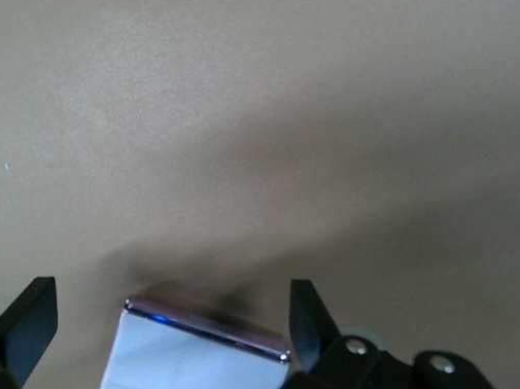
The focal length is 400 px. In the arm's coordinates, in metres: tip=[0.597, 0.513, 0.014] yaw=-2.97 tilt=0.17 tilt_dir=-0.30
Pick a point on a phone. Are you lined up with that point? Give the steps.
Phone: at (168, 348)
Where the gripper would land: (186, 274)
Error right in the picture ≈ -0.004 m
Error up in the picture ≈ -0.026 m
Picture right, in the arm's axes = (cos(yaw), sin(yaw)) = (cos(-2.97), sin(-2.97)) = (-0.985, -0.171)
Picture up, in the arm's axes = (-sin(yaw), cos(yaw)) = (0.171, -0.985)
Move = error right * picture right + error up * picture up = -0.004 * (-0.985, -0.171) + (-0.026) * (0.171, -0.985) = (-0.001, 0.026) m
Target = tip + move = (0.597, 0.513) + (-0.001, 0.026) = (0.596, 0.539) m
Length of the move = sqrt((-0.001)^2 + 0.026^2) = 0.026 m
Lined up (within 0.02 m)? 0.026 >= 0.02, so no
